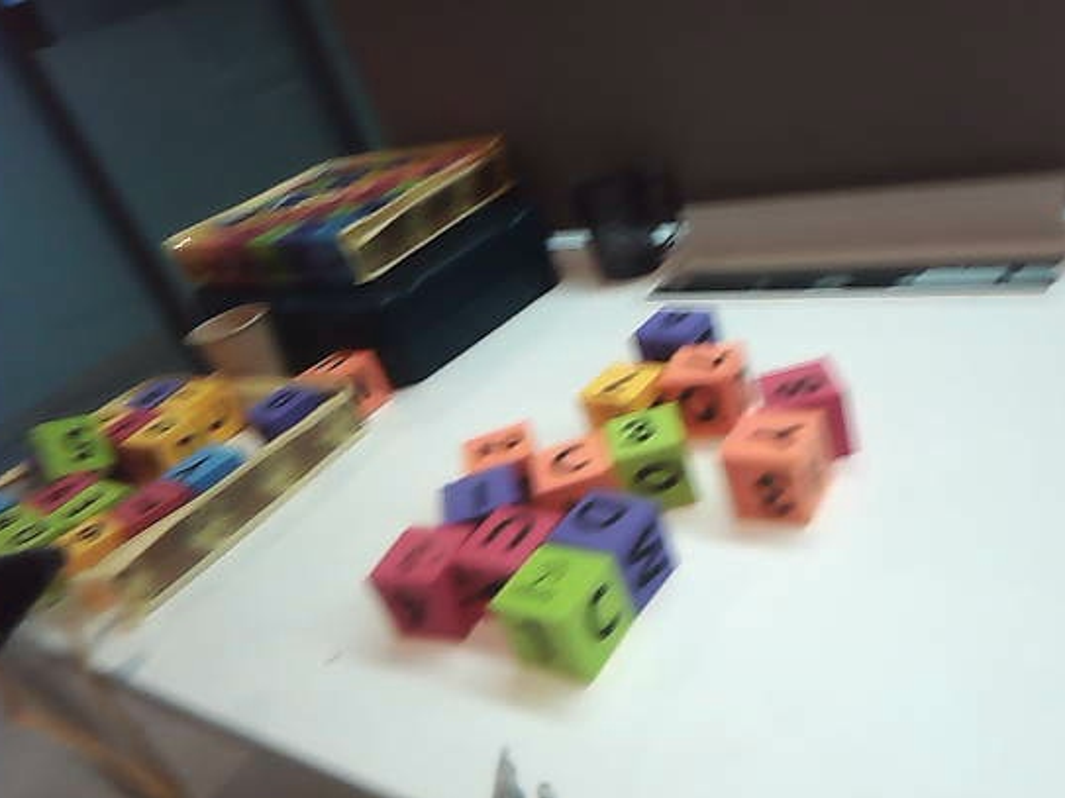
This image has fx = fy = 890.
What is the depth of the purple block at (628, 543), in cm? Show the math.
Real size ≈ 6.7 cm
Edges: (578, 504), (668, 574)
Size in the image = sqrt((668 - 578)^2 + (574 - 504)^2) = 114 px
Depth = focal length * real size / size in the image = 890 * 6.7 / 114 = 52.3 cm
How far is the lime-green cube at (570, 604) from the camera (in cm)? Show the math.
Real size ≈ 7.4 cm
Edges: (525, 659), (611, 557)
Size in the image = sqrt((611 - 525)^2 + (659 - 557)^2) = 133 px
Depth = focal length * real size / size in the image = 890 * 7.4 / 133 = 49.5 cm
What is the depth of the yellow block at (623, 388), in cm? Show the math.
Real size ≈ 6.0 cm
Edges: (582, 404), (659, 374)
Size in the image = sqrt((659 - 582)^2 + (404 - 374)^2) = 83 px
Depth = focal length * real size / size in the image = 890 * 6.0 / 83 = 64.3 cm
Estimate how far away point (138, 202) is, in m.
3.041
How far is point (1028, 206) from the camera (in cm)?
74.6
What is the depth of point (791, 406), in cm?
56.1
